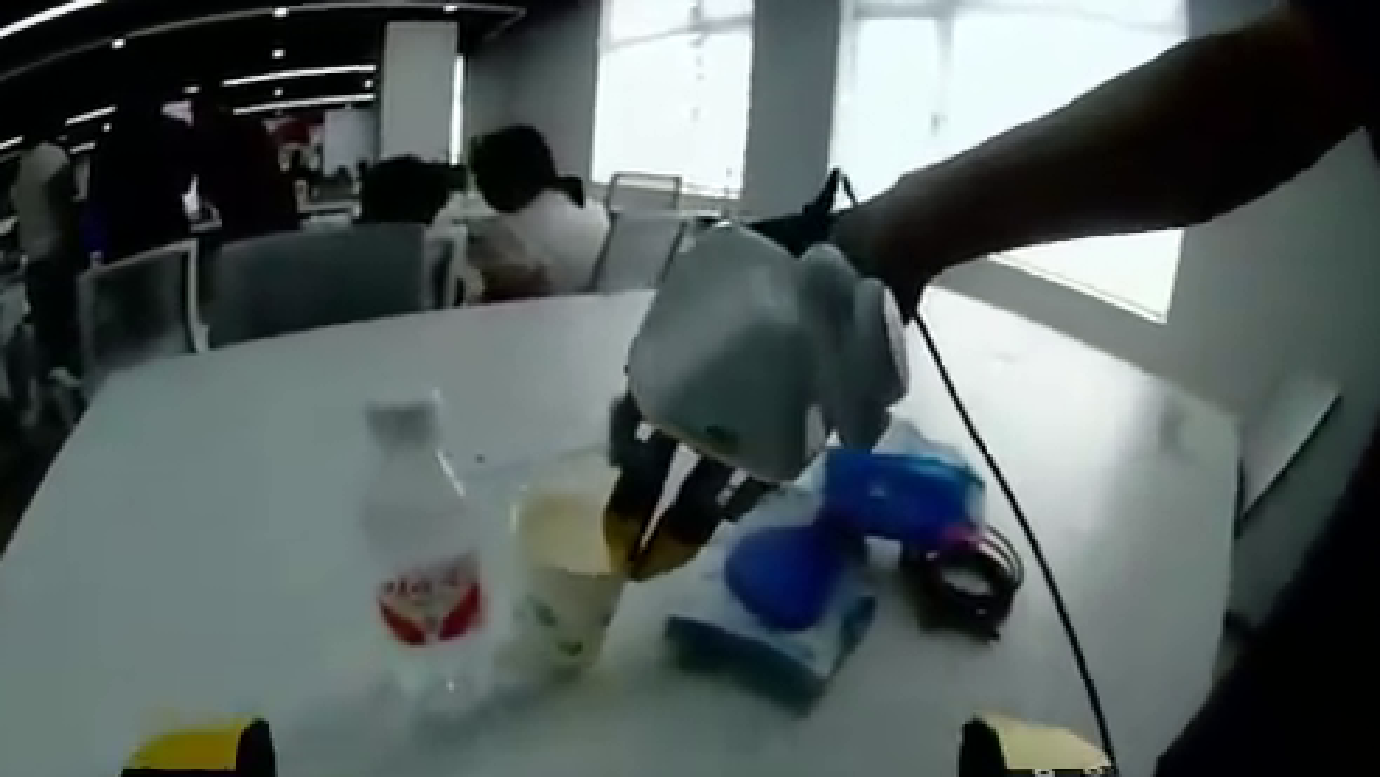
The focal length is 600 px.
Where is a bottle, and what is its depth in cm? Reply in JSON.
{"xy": [422, 520], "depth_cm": 23.6}
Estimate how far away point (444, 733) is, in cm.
27.8
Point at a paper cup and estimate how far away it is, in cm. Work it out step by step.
Location: (570, 590)
Edges: (517, 579), (624, 579)
Size in pixels = 624 − 517 = 107 px
Real size ≈ 5.4 cm
Depth = focal length × real size ÷ size in pixels = 600 × 5.4 ÷ 107 = 30.3 cm
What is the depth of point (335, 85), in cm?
433.4
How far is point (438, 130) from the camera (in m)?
4.626
